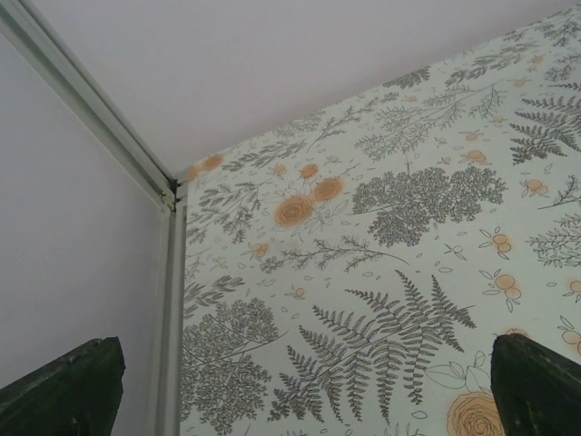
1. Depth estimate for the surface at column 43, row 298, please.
0.300 meters.
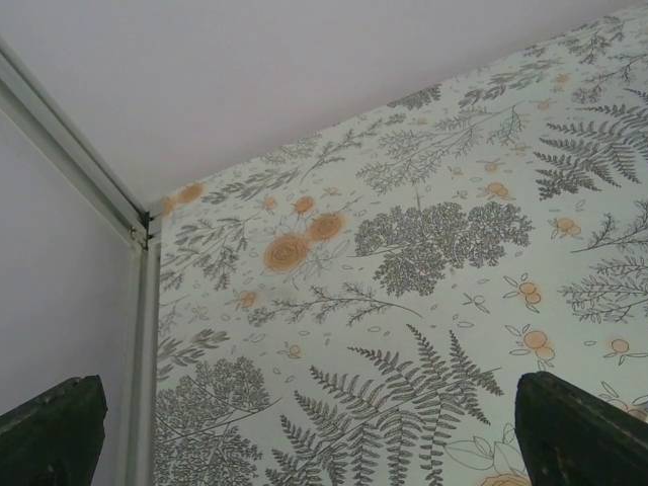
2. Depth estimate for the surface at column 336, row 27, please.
0.420 meters.
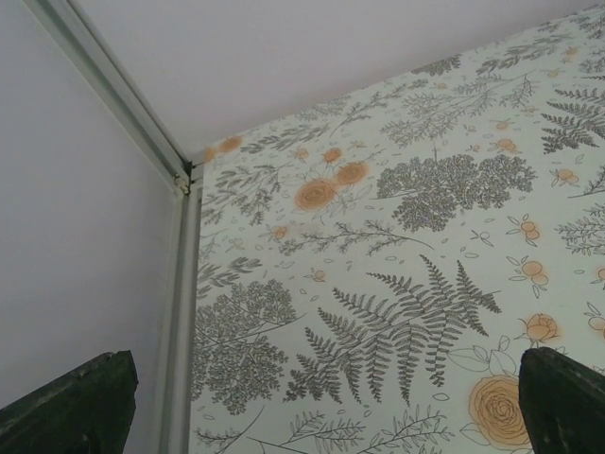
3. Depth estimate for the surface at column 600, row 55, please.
0.388 meters.
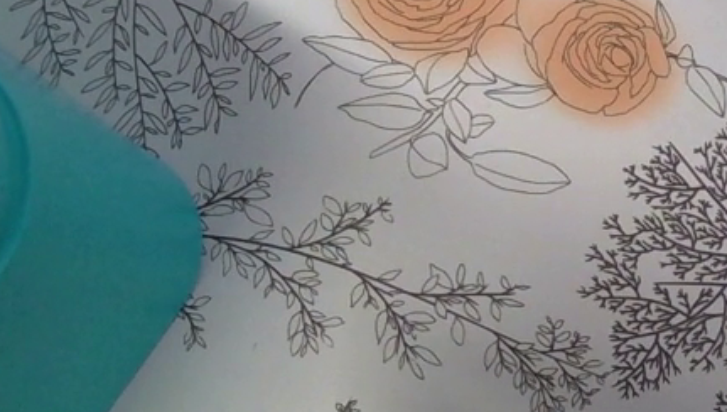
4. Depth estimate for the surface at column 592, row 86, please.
0.145 meters.
